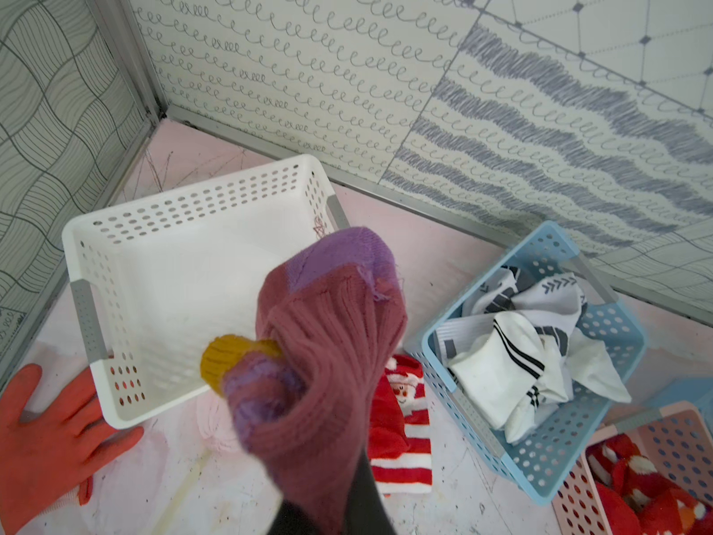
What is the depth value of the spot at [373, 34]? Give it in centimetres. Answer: 32 cm or so.
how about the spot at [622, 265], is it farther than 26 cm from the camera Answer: yes
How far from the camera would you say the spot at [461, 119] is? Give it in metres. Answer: Close to 0.38 m.
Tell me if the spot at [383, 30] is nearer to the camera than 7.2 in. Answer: no
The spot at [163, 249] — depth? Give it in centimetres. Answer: Looks like 38 cm.
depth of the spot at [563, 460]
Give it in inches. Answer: That's 15 in.
